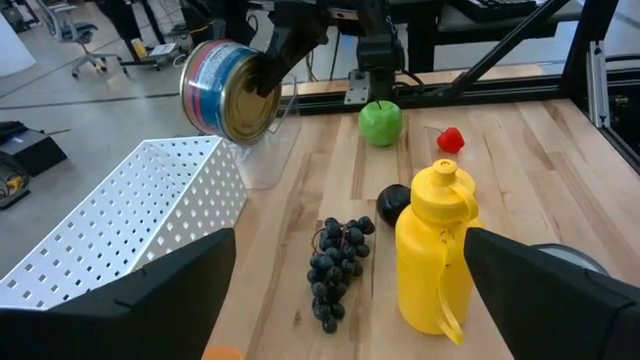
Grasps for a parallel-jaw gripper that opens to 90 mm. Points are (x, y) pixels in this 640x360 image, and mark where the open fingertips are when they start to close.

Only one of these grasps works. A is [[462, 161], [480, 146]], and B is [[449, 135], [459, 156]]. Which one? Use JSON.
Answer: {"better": "B", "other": "misses"}

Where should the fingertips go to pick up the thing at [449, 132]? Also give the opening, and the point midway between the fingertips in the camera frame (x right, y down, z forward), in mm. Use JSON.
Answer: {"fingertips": [[432, 141], [469, 147]], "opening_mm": 63, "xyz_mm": [221, -66, 559]}

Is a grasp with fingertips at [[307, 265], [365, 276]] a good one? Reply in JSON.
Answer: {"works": true}

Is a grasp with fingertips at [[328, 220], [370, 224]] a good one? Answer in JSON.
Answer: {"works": false, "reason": "slips"}

